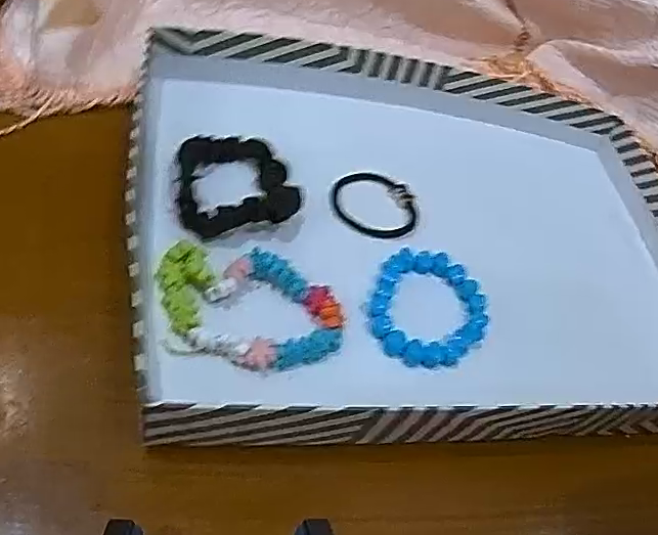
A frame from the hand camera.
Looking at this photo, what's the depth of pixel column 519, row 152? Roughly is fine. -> Approx. 40 cm.
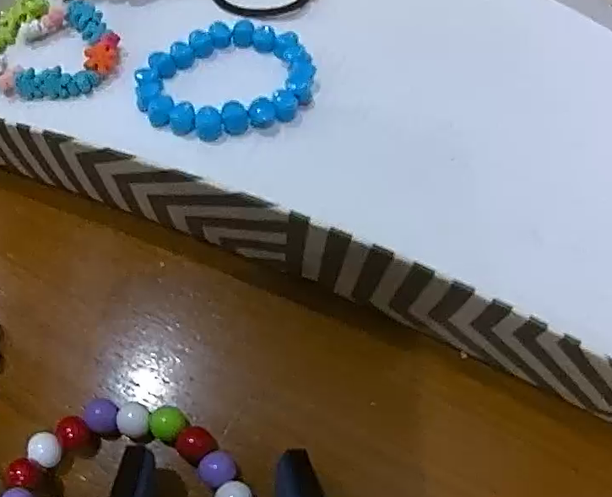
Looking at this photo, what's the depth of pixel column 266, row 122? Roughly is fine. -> Approx. 17 cm.
